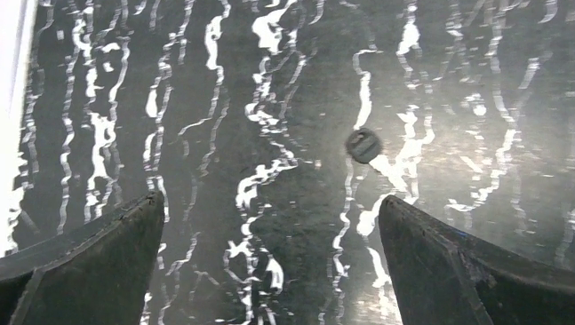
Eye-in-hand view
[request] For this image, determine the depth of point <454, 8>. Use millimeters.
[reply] Maybe 328 mm.
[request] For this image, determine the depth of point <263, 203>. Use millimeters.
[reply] Maybe 338 mm.
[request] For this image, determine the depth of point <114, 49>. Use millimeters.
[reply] Maybe 377 mm.
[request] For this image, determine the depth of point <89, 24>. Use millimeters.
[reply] Maybe 384 mm.
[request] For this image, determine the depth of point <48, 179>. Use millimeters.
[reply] Maybe 375 mm.
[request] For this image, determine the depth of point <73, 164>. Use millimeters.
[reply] Maybe 372 mm.
